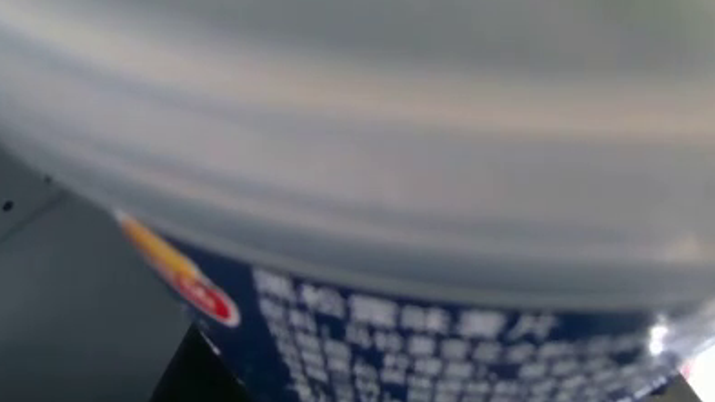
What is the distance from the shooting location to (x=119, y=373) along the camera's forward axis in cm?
26.1

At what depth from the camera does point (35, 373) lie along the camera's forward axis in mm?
257

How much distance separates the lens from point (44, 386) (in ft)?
0.833

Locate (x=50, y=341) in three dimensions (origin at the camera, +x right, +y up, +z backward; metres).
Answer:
(-0.141, -0.064, -0.266)

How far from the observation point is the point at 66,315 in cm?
27.5

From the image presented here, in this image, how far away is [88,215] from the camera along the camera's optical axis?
0.310 meters

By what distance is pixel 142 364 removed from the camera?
0.264 meters

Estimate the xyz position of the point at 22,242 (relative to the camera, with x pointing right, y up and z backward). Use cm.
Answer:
(-16.9, -2.1, -29.7)

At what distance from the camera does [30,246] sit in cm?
29.6

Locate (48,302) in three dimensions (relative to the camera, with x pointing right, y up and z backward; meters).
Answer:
(-0.147, -0.049, -0.278)

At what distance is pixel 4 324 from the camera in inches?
10.58

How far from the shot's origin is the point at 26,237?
0.299 metres
